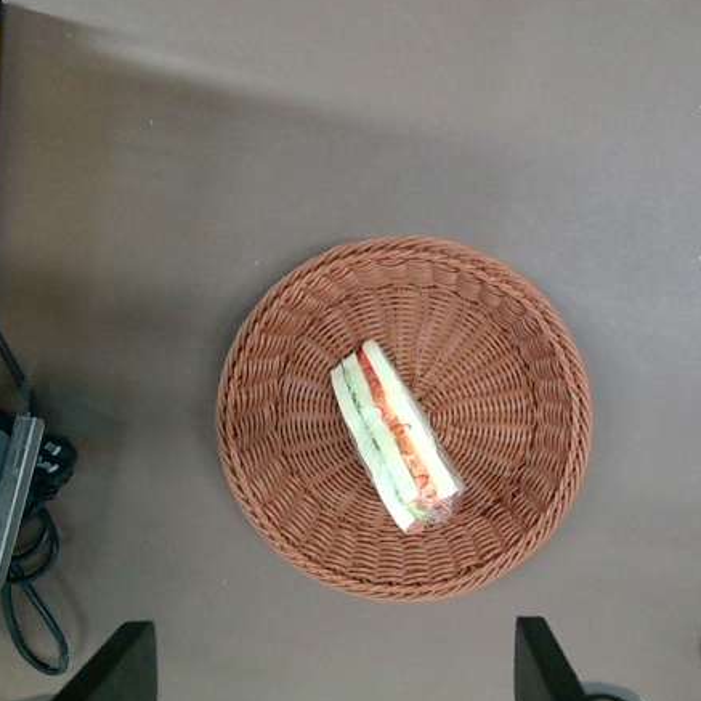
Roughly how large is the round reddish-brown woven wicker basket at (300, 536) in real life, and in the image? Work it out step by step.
Real size ≈ 29.1 cm
Opposite edges: (217, 418), (591, 418)
Size in the image = 591 - 217 = 374 px
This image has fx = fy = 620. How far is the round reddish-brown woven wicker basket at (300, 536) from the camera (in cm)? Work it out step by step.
Distance = focal length × real size / size in the image = 620 × 29.1 / 374 = 48.2 cm
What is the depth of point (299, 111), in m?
0.500
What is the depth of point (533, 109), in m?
0.501
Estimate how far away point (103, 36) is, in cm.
49.0
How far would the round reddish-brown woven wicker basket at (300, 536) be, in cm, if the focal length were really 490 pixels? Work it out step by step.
Distance = focal length × real size / size in the image = 490 × 29.1 / 374 = 38.1 cm
